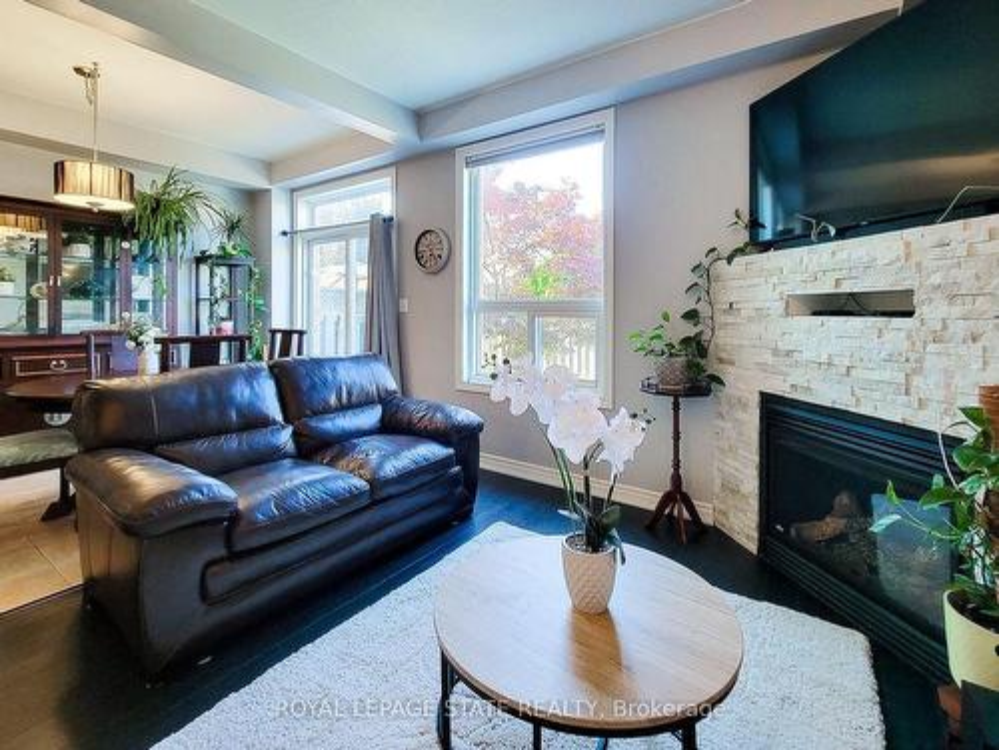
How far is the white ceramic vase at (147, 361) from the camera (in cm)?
314.6
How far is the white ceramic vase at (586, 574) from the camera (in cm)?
123.6
